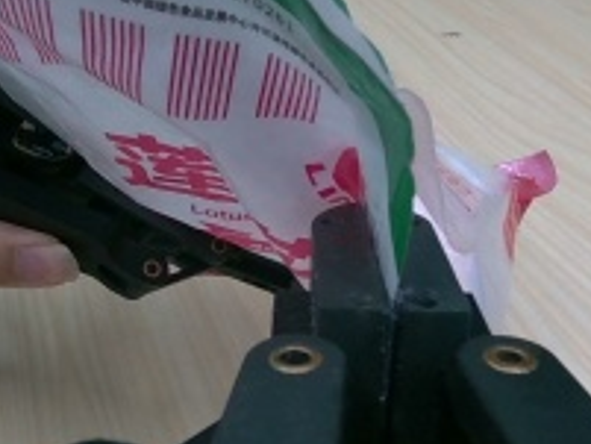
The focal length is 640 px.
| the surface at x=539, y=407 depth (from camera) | 0.06 m |
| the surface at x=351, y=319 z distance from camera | 0.08 m |
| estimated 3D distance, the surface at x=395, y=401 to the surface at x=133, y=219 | 0.12 m |
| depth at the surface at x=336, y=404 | 0.06 m |
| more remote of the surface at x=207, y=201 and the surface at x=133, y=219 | the surface at x=133, y=219 |
